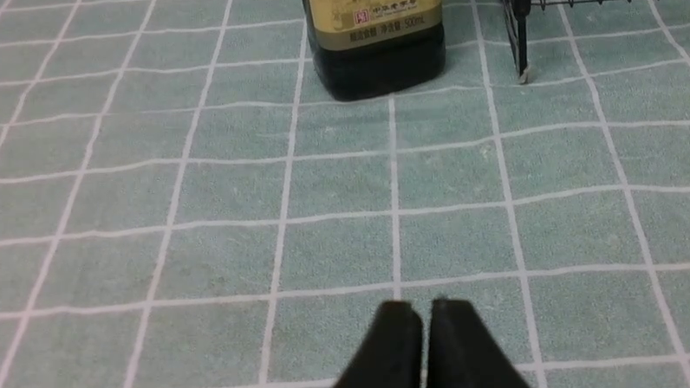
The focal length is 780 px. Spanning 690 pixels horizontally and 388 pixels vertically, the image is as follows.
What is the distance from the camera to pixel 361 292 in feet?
0.994

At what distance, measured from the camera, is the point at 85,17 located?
48.5 centimetres

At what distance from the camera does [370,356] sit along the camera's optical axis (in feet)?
0.317

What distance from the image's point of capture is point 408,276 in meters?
0.306

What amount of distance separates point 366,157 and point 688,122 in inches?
5.92

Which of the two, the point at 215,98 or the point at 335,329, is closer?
the point at 335,329

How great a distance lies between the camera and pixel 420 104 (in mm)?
386

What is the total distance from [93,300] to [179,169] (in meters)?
0.077

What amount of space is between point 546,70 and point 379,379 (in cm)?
33.0

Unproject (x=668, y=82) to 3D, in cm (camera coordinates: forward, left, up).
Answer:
(37.5, -16.0, 5.5)

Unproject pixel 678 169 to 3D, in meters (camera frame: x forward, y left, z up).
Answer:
(0.330, -0.144, 0.011)

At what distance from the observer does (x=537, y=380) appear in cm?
26.5

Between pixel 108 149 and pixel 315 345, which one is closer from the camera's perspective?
pixel 315 345

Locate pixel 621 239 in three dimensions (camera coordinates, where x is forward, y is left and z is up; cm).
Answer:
(30.6, -11.0, -1.8)

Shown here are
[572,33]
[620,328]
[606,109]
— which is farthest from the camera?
[572,33]

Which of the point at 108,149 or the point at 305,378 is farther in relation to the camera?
the point at 108,149

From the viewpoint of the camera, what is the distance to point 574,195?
32.7 centimetres

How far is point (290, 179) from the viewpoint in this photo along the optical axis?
14.02 inches

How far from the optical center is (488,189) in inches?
13.22

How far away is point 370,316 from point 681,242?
126 mm

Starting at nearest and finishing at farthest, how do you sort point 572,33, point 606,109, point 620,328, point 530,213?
point 620,328
point 530,213
point 606,109
point 572,33

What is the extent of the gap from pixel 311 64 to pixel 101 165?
120mm

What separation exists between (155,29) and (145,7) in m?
0.029
